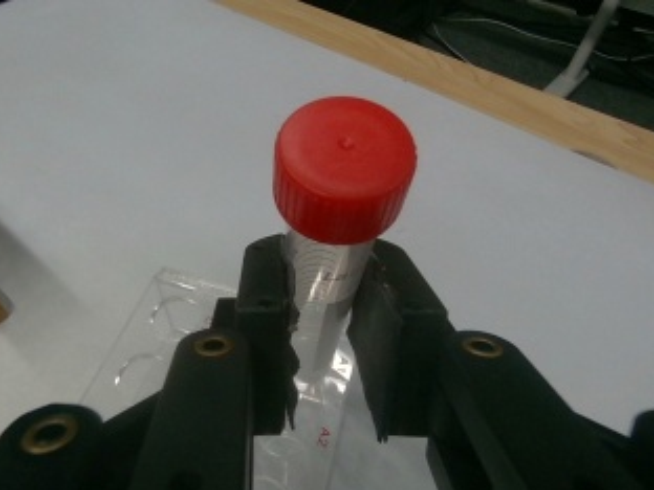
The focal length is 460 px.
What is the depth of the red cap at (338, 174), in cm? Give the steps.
Physical size ≈ 1.9 cm
Edges: (317, 240), (363, 101)
Size in pixels = √((363 − 317)² + (240 − 101)²) = 146 px
Depth = focal length × physical size / size in pixels = 460 × 1.9 / 146 = 6.0 cm
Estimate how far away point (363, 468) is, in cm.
19.3
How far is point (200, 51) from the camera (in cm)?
41.4
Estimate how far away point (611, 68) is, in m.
1.574
